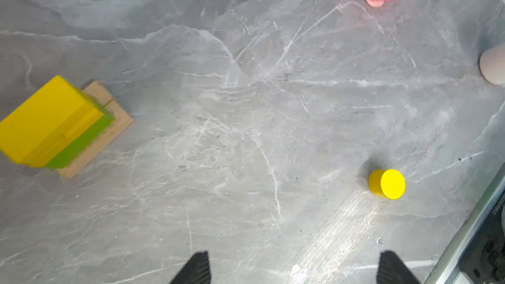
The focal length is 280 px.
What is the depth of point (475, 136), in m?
0.380
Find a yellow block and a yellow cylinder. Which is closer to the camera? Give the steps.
Yellow block: pixel (55, 116), depth ~ 21.7 cm
Yellow cylinder: pixel (387, 181), depth ~ 31.0 cm
Comparison: 21.7 < 31.0
Closer to the camera: yellow block
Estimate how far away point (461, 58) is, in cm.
39.8
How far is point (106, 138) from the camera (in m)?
0.277
